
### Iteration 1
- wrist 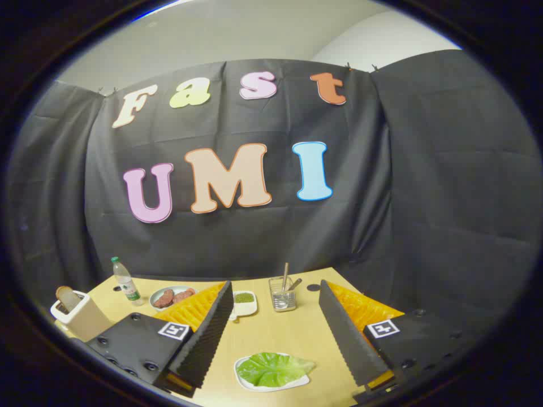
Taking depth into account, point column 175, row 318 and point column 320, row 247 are 83.7 centimeters apart.
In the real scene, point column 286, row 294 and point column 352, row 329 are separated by 53.0 centimeters, point to point.
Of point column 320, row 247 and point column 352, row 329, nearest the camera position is point column 352, row 329.

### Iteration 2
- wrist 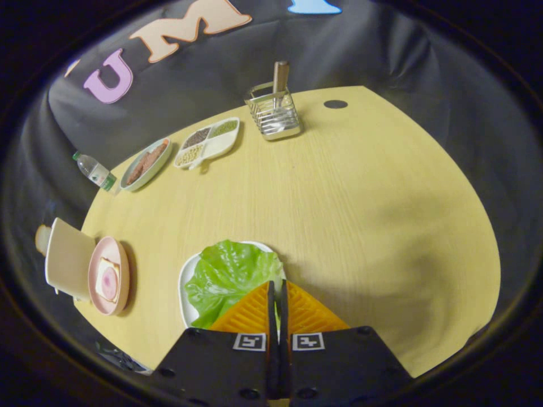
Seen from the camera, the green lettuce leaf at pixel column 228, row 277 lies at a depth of 16.9 centimeters.
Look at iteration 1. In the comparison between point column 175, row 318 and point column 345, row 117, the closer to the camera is point column 175, row 318.

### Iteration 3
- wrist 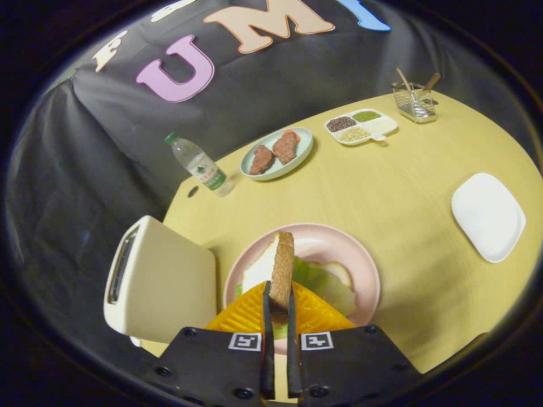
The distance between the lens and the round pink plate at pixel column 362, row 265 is 19.0 centimeters.
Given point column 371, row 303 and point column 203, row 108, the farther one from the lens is point column 203, row 108.
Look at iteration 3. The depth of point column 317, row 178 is 35.2 centimeters.

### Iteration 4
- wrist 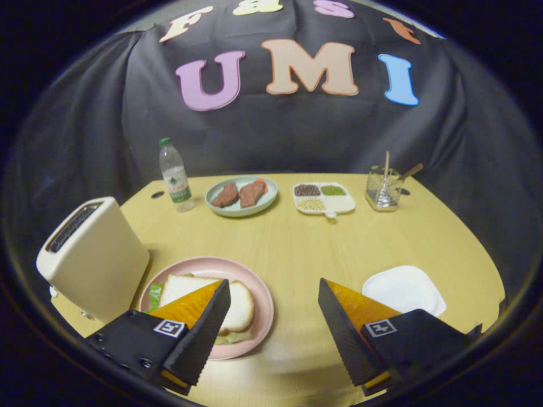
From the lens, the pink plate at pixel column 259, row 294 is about 23.8 centimeters away.
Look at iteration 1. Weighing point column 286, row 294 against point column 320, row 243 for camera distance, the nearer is point column 286, row 294.
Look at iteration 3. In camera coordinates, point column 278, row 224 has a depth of 32.5 centimeters.
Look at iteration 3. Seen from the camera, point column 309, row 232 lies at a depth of 26.1 centimeters.
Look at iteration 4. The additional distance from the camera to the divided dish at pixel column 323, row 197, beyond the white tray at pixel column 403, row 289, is 28.7 centimeters.
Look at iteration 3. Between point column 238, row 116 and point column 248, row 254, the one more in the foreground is point column 248, row 254.
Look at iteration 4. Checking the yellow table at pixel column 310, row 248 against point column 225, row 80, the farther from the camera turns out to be point column 225, row 80.
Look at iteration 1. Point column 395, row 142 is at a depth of 76.9 centimeters.
